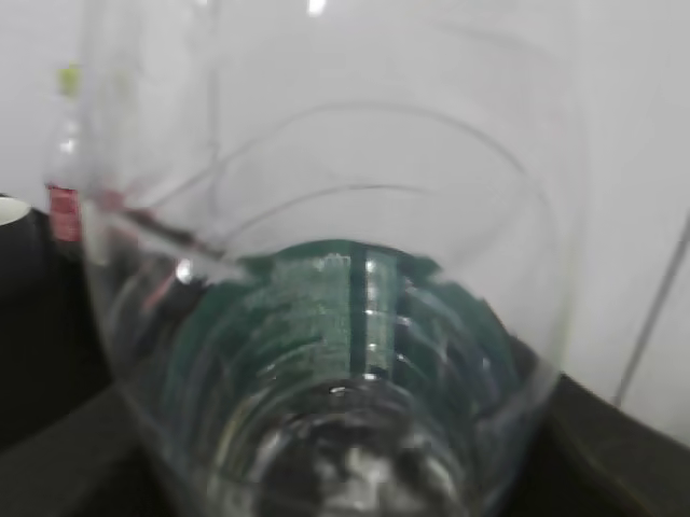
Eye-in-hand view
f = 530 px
distance from camera to the spot at pixel (589, 360), in centimeters? No need to be exact. Number only. 41
Calculate the distance from the spot at pixel (667, 70) to the spot at pixel (618, 117). Report lengths in centimeters. No need to be exact. Number only. 4
how far apart the spot at pixel (589, 360) and the spot at pixel (642, 167)
Report lengths in centimeters. No need to be exact. Number only. 15
what depth is the spot at pixel (642, 167) at
Report lengths in centimeters. No need to be exact. Number only. 36
Where along the depth axis is the spot at pixel (662, 53), counting from the camera, in centimeters? No need to be exact. Number only. 32
What's the camera's distance to the spot at pixel (667, 70), in centimeters? No need to be exact. Number only. 32
